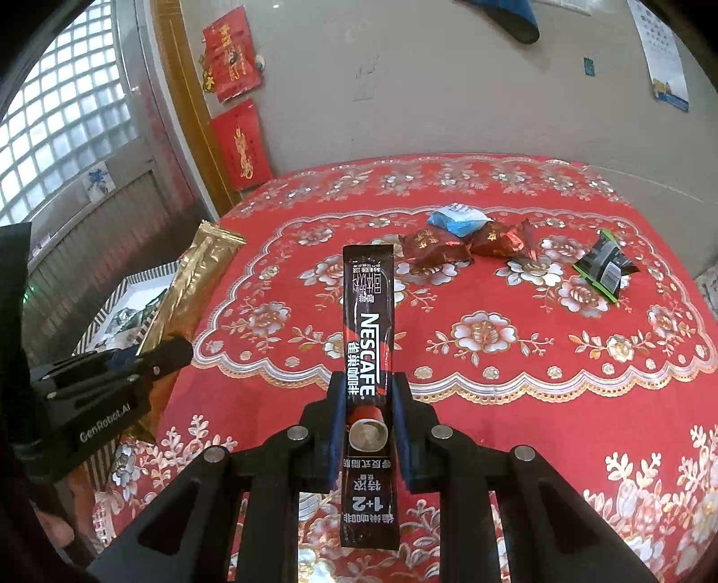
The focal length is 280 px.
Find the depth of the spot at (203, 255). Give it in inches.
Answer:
7.2 in.
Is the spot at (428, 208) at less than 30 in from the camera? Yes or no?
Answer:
Yes.
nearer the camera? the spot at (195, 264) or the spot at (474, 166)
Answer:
The spot at (195, 264).
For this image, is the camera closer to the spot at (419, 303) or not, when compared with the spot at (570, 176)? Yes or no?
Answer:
Yes.
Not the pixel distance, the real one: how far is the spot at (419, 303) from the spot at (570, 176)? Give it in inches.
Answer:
18.5 in.
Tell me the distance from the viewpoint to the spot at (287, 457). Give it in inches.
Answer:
2.6 in.
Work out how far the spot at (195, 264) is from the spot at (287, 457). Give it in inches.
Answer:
6.8 in.
